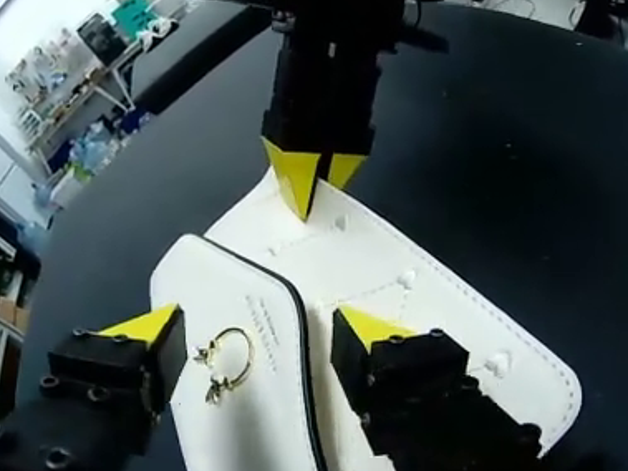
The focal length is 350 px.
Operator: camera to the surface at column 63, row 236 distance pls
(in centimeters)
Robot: 51.4 cm
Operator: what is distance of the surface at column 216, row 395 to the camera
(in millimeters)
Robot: 136 mm
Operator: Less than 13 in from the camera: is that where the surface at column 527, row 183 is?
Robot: yes
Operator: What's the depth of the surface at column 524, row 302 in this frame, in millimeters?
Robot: 145 mm
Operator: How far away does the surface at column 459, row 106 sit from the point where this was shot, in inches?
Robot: 9.2 in
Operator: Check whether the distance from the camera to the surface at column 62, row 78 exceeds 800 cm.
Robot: no
